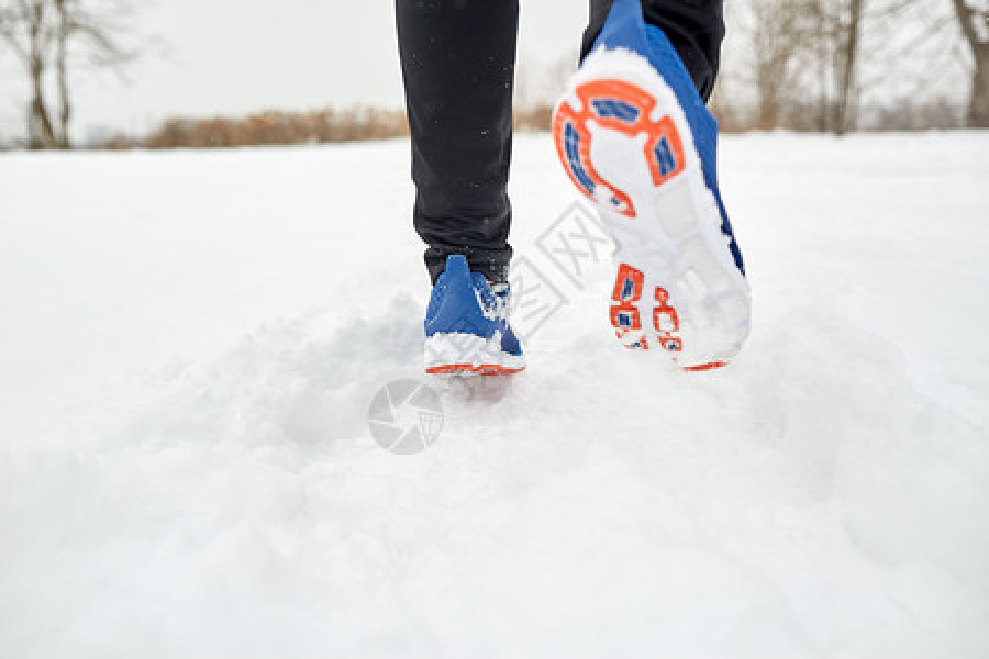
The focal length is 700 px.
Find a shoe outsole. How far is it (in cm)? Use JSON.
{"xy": [653, 211], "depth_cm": 52.6}
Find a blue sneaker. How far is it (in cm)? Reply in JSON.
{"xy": [469, 326], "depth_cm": 66.5}
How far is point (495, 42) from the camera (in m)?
0.598
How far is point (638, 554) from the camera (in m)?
0.441
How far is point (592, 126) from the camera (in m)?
0.501
